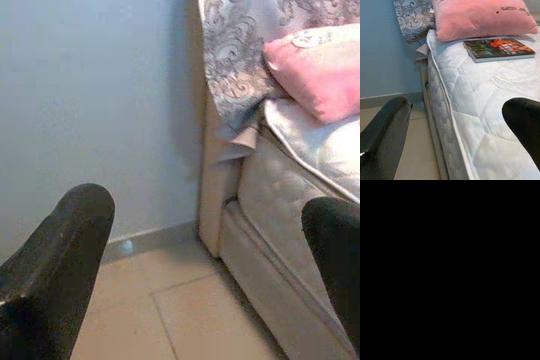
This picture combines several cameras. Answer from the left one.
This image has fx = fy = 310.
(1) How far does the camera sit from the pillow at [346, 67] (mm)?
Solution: Around 587 millimeters
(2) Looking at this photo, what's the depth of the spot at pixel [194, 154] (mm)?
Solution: Around 970 millimeters
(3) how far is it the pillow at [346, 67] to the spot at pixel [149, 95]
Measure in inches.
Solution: Around 18 inches
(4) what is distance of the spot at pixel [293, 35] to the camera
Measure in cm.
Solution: Around 68 centimeters
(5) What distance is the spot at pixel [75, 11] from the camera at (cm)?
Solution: Around 67 centimeters
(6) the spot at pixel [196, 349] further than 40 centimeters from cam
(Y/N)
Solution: Y
